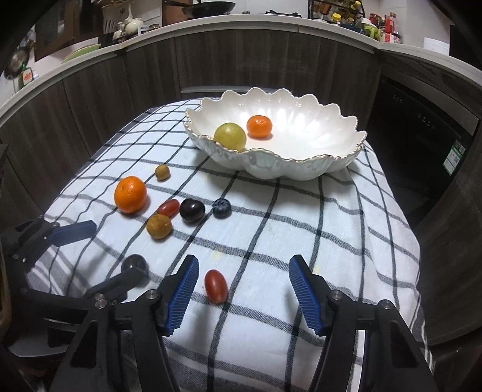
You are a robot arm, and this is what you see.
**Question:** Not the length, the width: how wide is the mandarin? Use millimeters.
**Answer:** 44

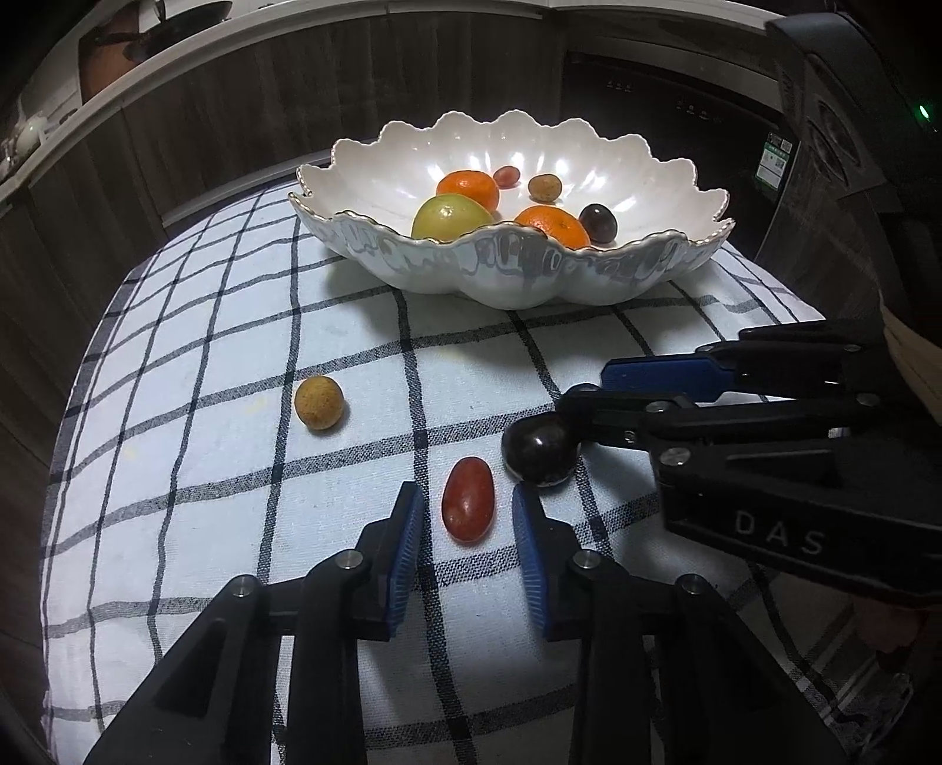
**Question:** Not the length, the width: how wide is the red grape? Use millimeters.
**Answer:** 18

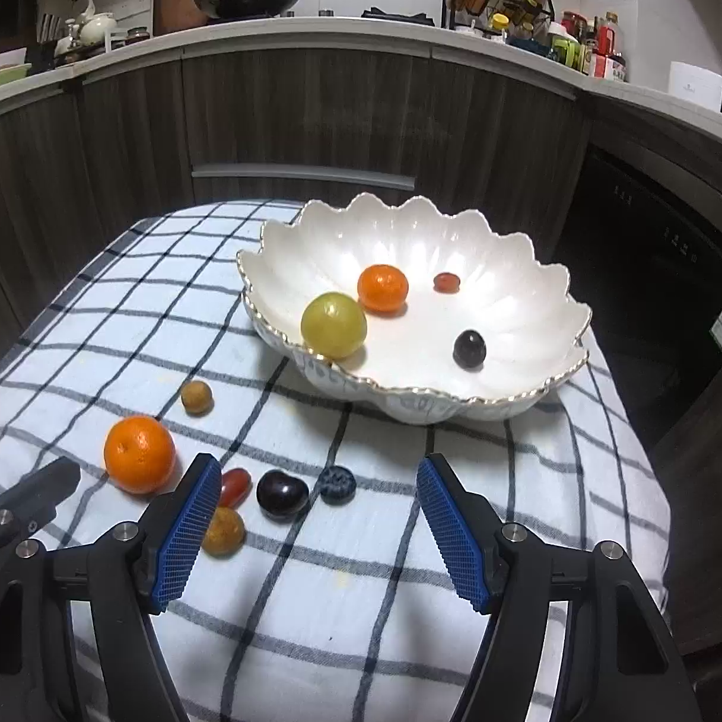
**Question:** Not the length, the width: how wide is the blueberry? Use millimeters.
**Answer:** 23

